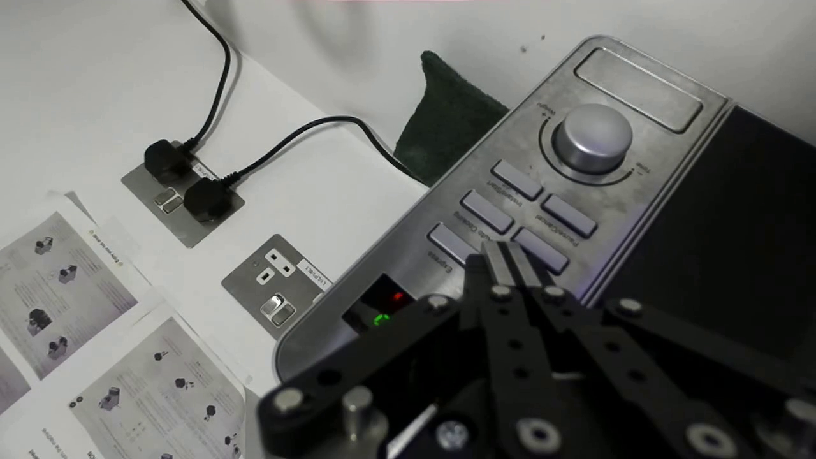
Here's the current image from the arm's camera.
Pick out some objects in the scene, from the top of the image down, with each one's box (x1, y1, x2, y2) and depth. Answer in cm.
- dark green cloth: [395, 51, 509, 186], 38.0 cm
- black power plug: [144, 139, 191, 184], 54.6 cm
- metal wall socket: [122, 160, 245, 248], 54.4 cm
- black power plug: [184, 174, 238, 222], 52.4 cm
- metal wall socket: [222, 235, 331, 339], 49.5 cm

